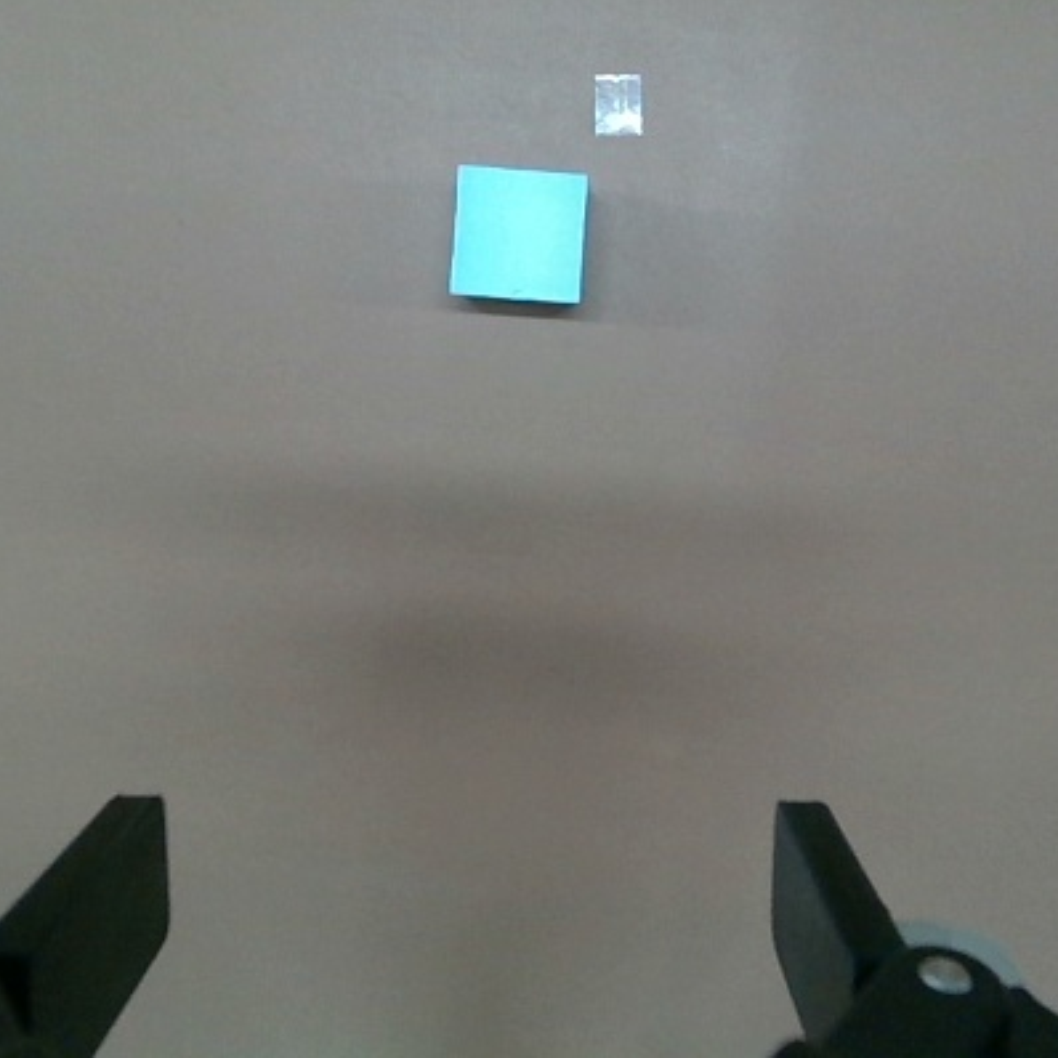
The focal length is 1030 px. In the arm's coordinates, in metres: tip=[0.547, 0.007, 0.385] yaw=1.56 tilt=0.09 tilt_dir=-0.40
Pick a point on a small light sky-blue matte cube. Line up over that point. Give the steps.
Small light sky-blue matte cube: at (517, 219)
Spot straight below the gripper: (546, 421)
Error right in the picture ≈ -0.010 m
Error up in the picture ≈ 0.105 m
Picture right, in the arm's axes = (cos(yaw), sin(yaw)) = (cos(1.56), sin(1.56)) = (0.011, 1.000)
Picture up, in the arm's axes = (-sin(yaw), cos(yaw)) = (-1.000, 0.011)
Move = error right * picture right + error up * picture up = -0.010 * (0.011, 1.000) + 0.105 * (-1.000, 0.011) = (-0.105, -0.009) m
New position = tip + move = (0.547, 0.007) + (-0.105, -0.009) = (0.442, -0.002) m
Distance to move = sqrt((-0.105)^2 + (-0.009)^2) = 0.105 m
Lined up before the move (within 0.02 m)? 0.105 >= 0.02, so no
